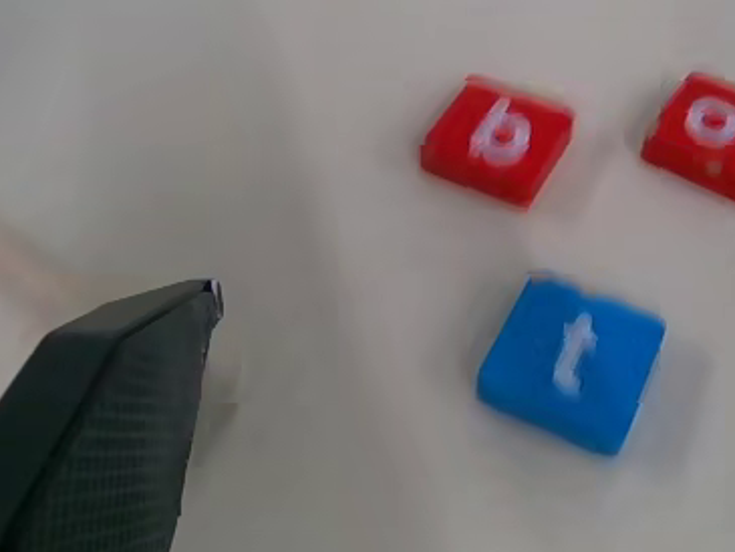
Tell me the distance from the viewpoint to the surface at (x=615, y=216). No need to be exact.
0.18 m

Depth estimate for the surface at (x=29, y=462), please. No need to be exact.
0.07 m

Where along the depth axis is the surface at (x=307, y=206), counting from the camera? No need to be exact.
0.19 m

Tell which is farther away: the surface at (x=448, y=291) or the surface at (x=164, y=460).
the surface at (x=448, y=291)

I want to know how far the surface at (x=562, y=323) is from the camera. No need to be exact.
0.16 m

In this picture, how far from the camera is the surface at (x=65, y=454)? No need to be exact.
0.07 m

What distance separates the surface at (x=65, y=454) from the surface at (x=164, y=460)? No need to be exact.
0.02 m

